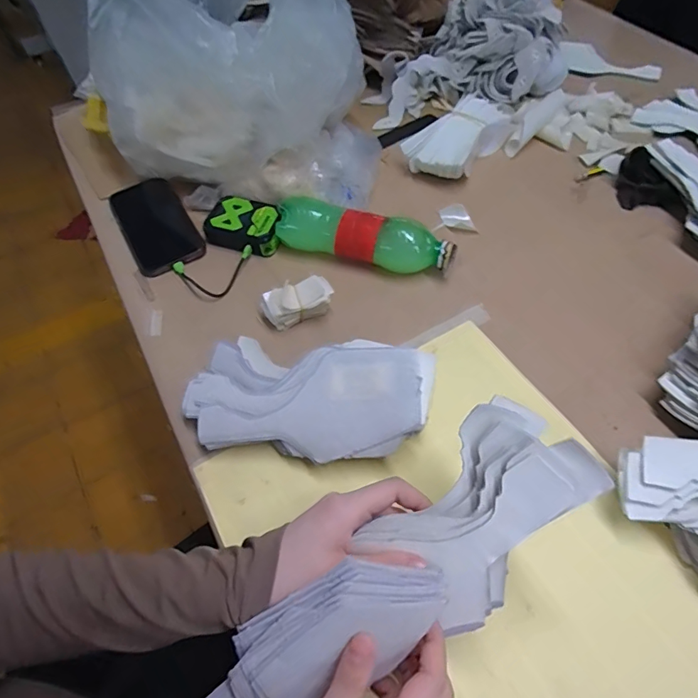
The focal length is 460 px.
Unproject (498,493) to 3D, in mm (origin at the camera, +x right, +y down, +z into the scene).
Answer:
(91, 88, 277)

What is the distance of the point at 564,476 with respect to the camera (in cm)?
26.4

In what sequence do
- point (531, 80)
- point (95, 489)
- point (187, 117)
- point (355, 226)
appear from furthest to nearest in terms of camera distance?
point (95, 489) > point (531, 80) > point (187, 117) > point (355, 226)

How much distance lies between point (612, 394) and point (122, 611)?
442 millimetres

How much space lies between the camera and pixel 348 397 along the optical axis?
1.274 feet

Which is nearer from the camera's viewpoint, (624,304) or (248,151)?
(624,304)

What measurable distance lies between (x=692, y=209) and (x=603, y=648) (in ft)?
1.555

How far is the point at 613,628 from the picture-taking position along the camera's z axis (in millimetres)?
333

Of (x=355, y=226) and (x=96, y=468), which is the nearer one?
(x=355, y=226)

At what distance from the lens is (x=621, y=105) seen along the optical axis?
643mm

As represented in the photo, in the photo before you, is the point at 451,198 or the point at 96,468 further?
the point at 96,468

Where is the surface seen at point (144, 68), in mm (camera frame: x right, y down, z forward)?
(-234, -320, 520)

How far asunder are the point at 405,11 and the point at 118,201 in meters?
0.525

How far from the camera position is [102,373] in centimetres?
127.9

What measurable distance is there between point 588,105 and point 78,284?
142.5 cm

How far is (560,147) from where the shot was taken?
627mm

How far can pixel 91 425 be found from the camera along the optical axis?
1241 millimetres

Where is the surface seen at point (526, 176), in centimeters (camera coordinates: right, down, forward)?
(23.6, -22.9, 60.5)

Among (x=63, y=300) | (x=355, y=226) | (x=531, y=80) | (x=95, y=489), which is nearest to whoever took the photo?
(x=355, y=226)

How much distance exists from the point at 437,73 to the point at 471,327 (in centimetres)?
42.3

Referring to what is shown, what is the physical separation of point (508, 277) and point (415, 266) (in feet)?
0.354

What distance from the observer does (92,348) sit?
129.1cm

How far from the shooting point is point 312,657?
0.265 metres
